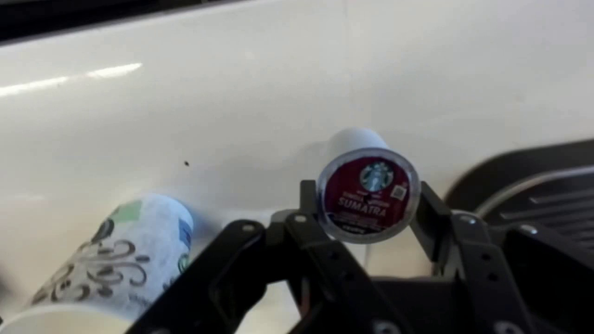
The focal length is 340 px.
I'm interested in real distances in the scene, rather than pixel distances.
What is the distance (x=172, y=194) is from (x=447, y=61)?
0.715ft

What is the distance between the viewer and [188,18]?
198 mm

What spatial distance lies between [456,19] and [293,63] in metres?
0.10

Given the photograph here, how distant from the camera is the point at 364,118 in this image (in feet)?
0.79

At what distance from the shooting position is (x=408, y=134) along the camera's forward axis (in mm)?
249

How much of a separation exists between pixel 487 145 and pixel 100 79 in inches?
10.75

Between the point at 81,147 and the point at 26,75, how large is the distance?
53 millimetres

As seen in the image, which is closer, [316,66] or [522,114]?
[316,66]

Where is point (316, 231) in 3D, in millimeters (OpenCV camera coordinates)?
(6, 22, 118)

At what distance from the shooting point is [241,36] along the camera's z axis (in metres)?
0.20

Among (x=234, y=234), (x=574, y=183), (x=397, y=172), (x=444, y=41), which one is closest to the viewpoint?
(x=234, y=234)

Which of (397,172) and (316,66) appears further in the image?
(316,66)

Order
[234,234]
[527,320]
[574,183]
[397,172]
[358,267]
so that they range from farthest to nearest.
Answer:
[574,183]
[397,172]
[234,234]
[358,267]
[527,320]

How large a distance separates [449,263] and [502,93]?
0.574 ft

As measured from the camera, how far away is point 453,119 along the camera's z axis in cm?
24.5

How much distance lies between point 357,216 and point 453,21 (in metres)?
0.14

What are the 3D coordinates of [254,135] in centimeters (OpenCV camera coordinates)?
(-3.2, -2.3, 24.0)

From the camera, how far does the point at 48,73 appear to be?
0.687ft

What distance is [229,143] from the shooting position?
24.2 cm

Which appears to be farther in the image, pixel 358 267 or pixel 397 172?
pixel 397 172

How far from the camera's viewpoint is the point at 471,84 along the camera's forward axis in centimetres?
23.1

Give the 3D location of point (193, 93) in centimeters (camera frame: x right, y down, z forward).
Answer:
(-6.9, -4.9, 22.2)

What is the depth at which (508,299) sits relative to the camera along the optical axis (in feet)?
0.26
